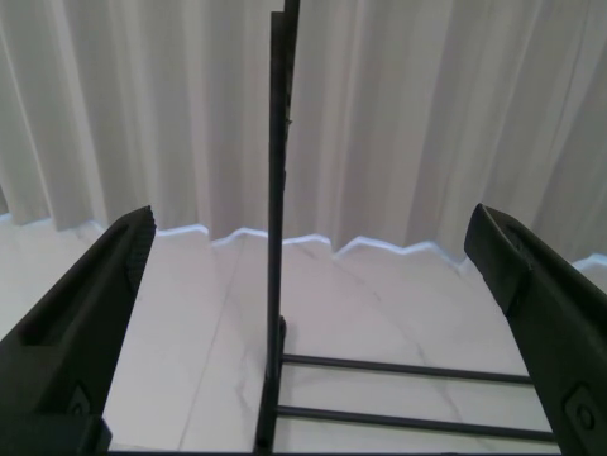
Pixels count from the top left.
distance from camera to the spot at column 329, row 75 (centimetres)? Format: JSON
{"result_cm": 117.2}
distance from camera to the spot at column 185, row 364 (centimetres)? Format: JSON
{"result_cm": 93.4}
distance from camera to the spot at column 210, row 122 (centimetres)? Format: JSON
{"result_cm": 122.2}
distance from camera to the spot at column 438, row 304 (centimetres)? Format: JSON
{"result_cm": 120.3}
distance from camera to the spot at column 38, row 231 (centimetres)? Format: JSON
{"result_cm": 134.5}
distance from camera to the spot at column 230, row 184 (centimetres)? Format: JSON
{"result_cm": 134.3}
